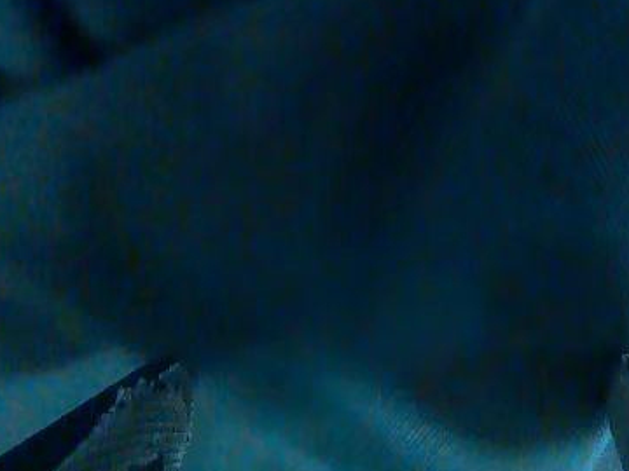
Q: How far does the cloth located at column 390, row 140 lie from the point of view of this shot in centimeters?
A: 10.0 cm
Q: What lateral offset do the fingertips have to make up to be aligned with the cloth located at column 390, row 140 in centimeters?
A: left by 0.1 cm
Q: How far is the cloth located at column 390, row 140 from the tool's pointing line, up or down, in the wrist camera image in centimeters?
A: up by 3.5 cm
